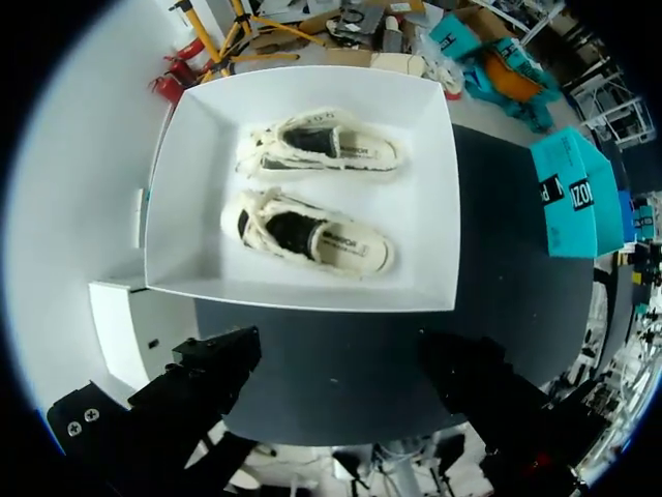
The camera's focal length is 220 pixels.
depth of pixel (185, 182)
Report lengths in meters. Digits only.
0.270
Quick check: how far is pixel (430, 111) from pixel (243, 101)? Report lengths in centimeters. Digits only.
28.4
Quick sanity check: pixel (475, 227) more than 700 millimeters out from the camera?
no
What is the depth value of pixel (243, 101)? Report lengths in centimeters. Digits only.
25.6
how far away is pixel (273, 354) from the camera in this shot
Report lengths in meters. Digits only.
0.347
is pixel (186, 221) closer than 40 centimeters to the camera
yes
